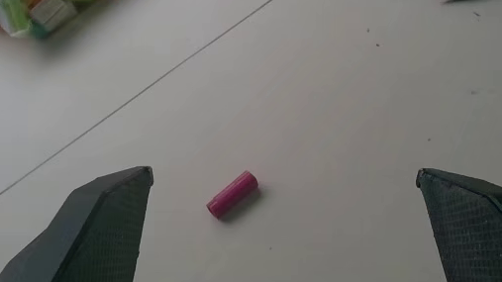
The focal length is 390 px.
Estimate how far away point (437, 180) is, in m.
0.094
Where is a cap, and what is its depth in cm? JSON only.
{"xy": [231, 194], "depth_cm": 22.8}
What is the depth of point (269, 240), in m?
0.211
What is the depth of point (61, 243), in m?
0.063
